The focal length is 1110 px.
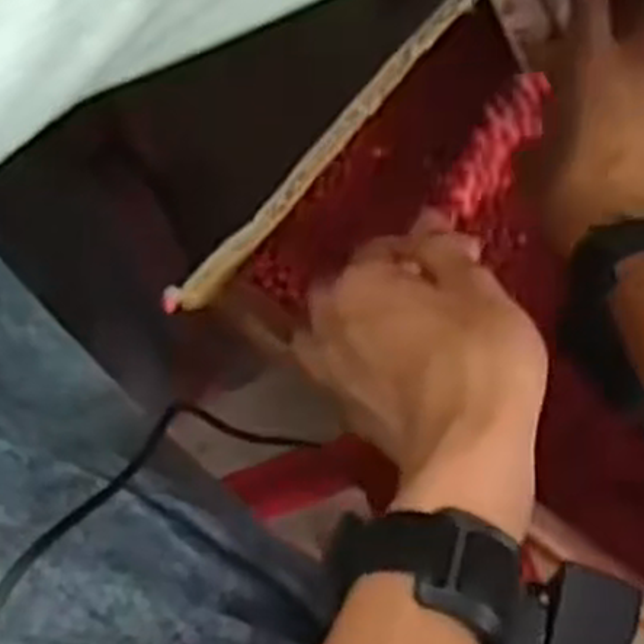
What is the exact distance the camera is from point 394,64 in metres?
0.35

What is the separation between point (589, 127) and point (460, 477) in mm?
291

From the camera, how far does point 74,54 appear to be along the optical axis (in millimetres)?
216

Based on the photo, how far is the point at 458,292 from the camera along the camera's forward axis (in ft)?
1.33

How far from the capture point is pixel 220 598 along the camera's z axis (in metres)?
0.34

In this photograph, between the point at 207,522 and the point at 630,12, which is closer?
the point at 207,522

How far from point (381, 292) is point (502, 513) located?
0.314 ft

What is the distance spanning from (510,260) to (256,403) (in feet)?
0.73

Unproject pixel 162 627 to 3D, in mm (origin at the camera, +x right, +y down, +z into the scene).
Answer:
(-46, 87, 314)

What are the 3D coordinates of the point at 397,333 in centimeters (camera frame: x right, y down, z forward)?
(2.7, 0.4, 40.3)

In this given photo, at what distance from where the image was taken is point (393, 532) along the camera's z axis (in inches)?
13.45

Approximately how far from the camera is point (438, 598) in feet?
1.06

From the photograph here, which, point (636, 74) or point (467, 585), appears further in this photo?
point (636, 74)

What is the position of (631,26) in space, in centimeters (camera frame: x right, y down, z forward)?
(16.4, -15.7, 60.6)

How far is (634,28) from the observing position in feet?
1.99

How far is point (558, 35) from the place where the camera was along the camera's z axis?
620mm

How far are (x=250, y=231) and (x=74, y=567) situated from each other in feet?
0.38

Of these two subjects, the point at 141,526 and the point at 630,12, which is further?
the point at 630,12

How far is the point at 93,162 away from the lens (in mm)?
797

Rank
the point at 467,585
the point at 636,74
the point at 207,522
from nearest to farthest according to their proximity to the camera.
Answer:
the point at 467,585
the point at 207,522
the point at 636,74

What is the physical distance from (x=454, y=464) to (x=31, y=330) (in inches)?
6.35

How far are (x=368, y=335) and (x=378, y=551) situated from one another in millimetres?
100

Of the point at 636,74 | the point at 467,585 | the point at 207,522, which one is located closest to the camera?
the point at 467,585
